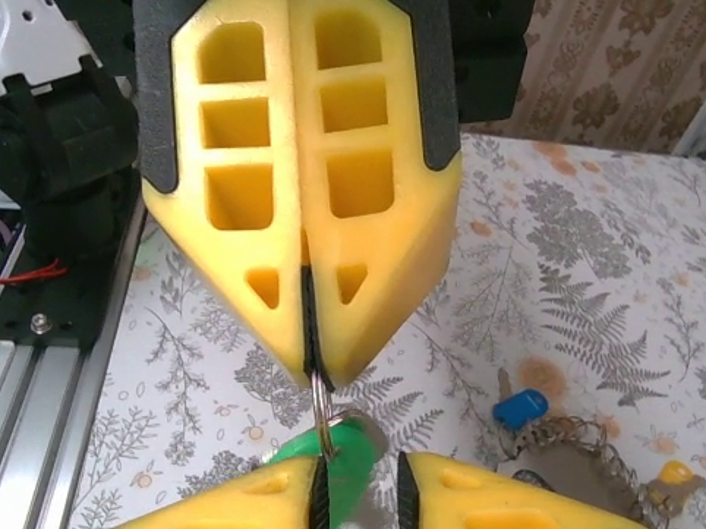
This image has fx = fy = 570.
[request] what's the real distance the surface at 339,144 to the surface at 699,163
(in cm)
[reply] 81.8 centimeters
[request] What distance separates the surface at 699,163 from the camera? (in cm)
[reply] 75.3 centimeters
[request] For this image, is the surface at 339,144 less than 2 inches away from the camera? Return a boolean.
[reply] False
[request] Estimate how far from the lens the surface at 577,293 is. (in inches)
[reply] 20.6 inches
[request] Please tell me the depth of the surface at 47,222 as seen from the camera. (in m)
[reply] 0.400 meters
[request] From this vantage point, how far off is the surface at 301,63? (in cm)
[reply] 9.2 centimeters
